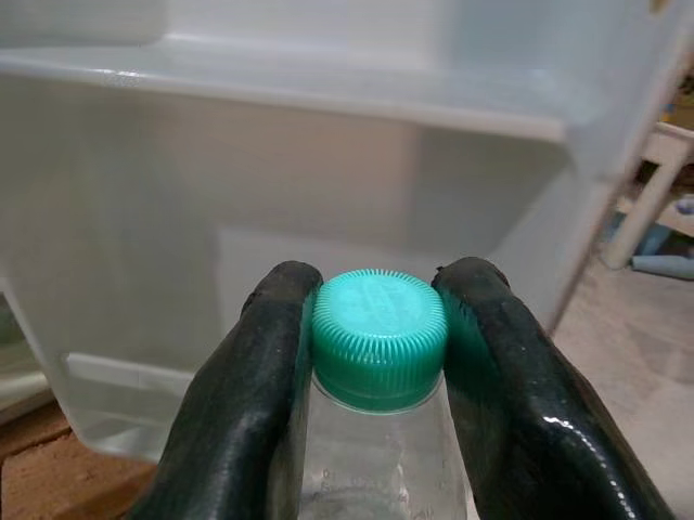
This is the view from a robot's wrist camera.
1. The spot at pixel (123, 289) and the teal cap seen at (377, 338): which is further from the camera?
That's the spot at pixel (123, 289).
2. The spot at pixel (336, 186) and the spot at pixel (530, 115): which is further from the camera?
That's the spot at pixel (336, 186).
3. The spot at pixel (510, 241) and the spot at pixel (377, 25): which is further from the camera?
That's the spot at pixel (510, 241).
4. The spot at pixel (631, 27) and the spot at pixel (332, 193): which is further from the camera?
That's the spot at pixel (332, 193).
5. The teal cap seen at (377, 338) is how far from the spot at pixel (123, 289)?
About 33.6 centimetres, straight-line.
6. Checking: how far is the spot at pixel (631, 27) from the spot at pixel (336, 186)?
Roughly 18.0 centimetres in a straight line.
